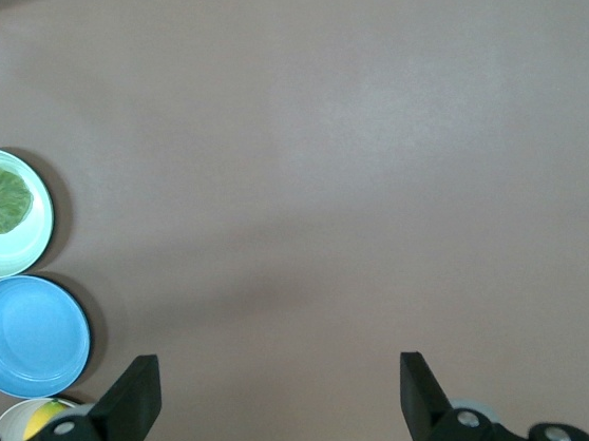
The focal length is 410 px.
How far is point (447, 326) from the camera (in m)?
0.62
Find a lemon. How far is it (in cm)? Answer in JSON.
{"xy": [51, 408], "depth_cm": 62.8}
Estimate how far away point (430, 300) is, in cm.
61.8
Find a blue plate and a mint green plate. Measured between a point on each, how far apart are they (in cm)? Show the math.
Blue plate: pixel (27, 327), depth ≈ 64.3 cm
Mint green plate: pixel (4, 255), depth ≈ 63.5 cm
Difference across the image ≈ 11.9 cm
Depth difference = 64.3 − 63.5 = 0.8 cm
Total distance = √(difference across the image² + depth difference²) = √(11.9² + 0.8²) = 11.9 cm
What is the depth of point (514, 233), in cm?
60.1
